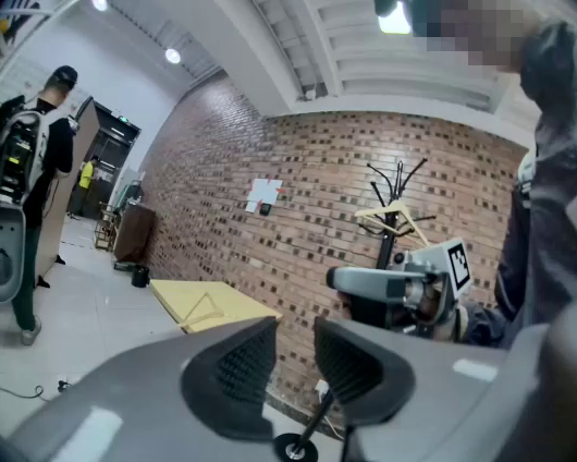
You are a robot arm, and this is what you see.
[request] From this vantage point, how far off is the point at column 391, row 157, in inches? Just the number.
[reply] 36.8
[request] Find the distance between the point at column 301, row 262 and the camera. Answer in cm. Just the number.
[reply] 102.2
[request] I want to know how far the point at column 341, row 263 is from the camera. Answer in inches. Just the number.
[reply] 36.0
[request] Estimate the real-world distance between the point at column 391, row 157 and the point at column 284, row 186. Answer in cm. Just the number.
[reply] 78.0
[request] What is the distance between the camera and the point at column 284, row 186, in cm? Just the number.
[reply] 122.8
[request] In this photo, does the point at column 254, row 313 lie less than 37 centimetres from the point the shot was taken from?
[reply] No
